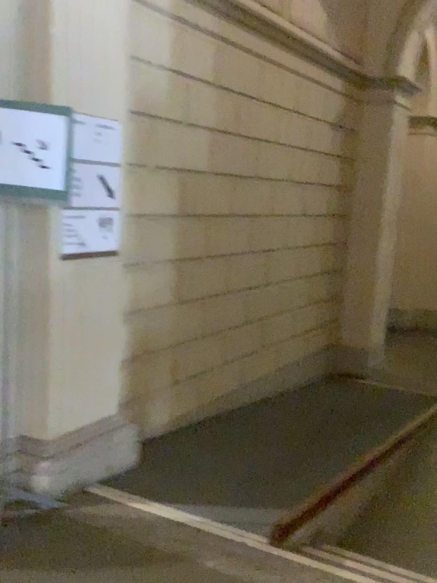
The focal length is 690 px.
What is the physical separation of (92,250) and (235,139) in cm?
184

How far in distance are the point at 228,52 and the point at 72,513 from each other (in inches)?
124

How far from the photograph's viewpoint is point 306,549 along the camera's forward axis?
3.02m

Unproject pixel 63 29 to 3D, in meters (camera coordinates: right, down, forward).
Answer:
(-0.69, -1.16, 3.11)

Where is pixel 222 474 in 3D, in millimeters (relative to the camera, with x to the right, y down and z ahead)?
(22, 1019, 3807)

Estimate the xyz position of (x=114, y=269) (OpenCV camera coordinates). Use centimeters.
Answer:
(-55, -11, 368)

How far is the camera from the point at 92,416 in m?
3.62

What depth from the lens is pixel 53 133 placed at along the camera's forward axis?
9.34ft

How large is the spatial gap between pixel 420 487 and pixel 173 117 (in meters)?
2.90

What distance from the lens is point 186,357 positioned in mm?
4669

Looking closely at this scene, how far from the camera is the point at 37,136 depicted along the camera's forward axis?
283 centimetres

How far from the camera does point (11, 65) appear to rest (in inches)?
120

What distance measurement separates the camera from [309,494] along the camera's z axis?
3650 millimetres

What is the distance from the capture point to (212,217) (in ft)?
15.7

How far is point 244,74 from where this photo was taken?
493 centimetres

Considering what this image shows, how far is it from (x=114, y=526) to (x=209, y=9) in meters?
3.20
